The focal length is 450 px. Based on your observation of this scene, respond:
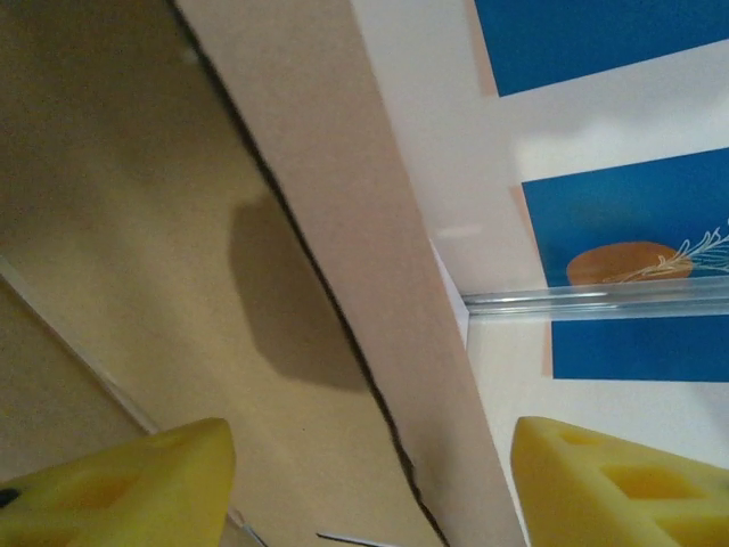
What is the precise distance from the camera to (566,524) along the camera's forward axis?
0.225 feet

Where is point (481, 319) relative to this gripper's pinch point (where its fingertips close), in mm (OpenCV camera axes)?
(199, 46, 682)

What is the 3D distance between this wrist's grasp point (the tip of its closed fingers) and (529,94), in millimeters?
429

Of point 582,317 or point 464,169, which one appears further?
point 582,317

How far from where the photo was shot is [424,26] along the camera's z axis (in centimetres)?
39.4

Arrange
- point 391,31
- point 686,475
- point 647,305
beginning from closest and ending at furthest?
point 686,475, point 391,31, point 647,305

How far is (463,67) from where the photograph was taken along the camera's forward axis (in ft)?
1.38

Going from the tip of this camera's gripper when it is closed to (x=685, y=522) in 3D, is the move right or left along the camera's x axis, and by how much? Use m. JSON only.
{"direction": "right", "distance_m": 0.040}

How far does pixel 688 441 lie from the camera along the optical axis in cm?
57.0

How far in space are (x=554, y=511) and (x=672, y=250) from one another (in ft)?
2.11

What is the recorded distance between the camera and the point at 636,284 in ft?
2.18

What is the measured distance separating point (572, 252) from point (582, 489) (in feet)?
2.05

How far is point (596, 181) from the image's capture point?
0.51 metres

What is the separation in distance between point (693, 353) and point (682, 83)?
398mm

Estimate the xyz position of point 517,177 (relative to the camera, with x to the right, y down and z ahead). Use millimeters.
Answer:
(180, -113, 527)

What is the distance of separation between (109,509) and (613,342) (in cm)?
73.8

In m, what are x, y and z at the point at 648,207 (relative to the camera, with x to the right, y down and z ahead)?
(0.340, -0.078, 0.532)

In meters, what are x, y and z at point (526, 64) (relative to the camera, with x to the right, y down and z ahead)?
(0.148, -0.191, 0.408)

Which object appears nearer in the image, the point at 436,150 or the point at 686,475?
the point at 686,475

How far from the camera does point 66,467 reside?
71 millimetres

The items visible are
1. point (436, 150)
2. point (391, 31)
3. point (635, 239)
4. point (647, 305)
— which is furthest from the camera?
point (647, 305)

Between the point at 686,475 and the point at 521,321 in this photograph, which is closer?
the point at 686,475

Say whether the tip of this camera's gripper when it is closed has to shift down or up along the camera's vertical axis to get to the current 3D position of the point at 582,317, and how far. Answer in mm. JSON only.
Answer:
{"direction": "down", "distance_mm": 36}

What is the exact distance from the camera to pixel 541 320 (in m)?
0.73

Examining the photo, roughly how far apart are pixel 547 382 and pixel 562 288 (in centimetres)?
14.8

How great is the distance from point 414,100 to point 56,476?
45.6 cm

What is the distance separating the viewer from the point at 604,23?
0.37 metres
